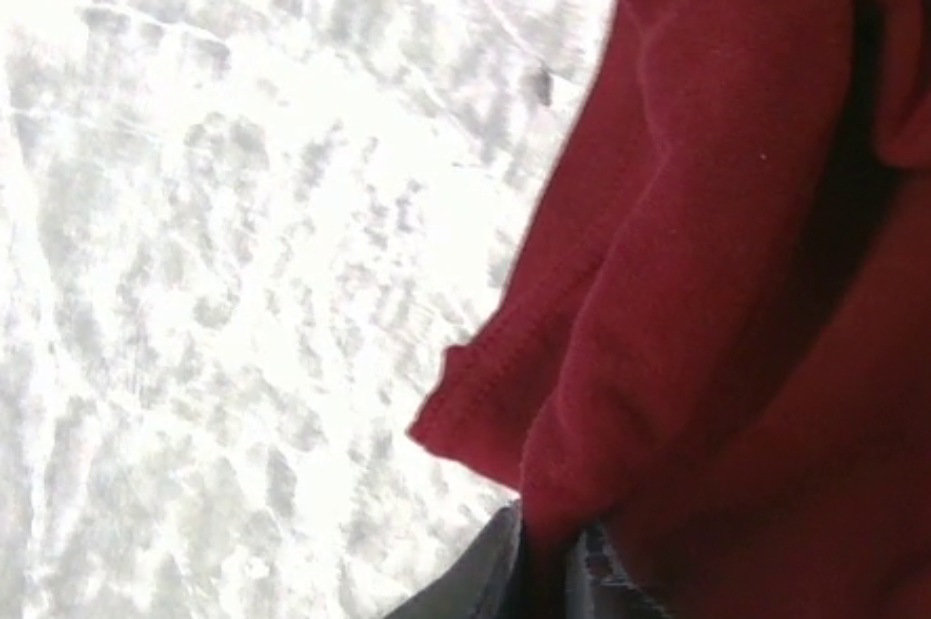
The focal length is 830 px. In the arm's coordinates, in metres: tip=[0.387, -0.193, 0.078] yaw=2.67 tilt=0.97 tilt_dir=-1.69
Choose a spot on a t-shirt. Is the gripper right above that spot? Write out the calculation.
T-shirt: pixel (923, 344)
Going straight down, the gripper lands at: (675, 506)
Error right in the picture ≈ 0.059 m
Error up in the picture ≈ 0.037 m
Picture right, in the arm's axes = (cos(yaw), sin(yaw)) = (cos(2.67), sin(2.67)) = (-0.891, 0.454)
Picture up, in the arm's axes = (-sin(yaw), cos(yaw)) = (-0.454, -0.891)
Move = error right × picture right + error up × picture up = 0.059 × (-0.891, 0.454) + 0.037 × (-0.454, -0.891) = (-0.069, -0.006) m
Target = tip + move = (0.387, -0.193) + (-0.069, -0.006) = (0.318, -0.199) m
Length of the move = √((-0.069)² + (-0.006)²) = 0.069 m
Lined up (within 0.02 m)? 0.069 ≥ 0.02, so no
